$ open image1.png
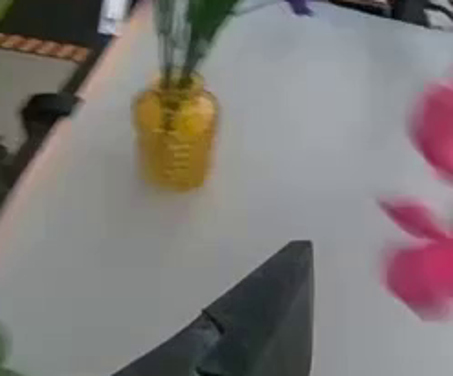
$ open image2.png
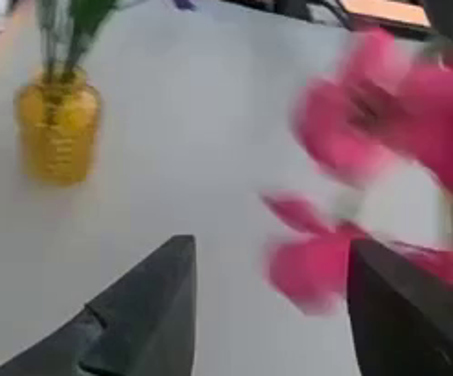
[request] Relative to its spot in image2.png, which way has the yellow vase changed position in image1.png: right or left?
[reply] right
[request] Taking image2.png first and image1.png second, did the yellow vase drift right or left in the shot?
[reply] right
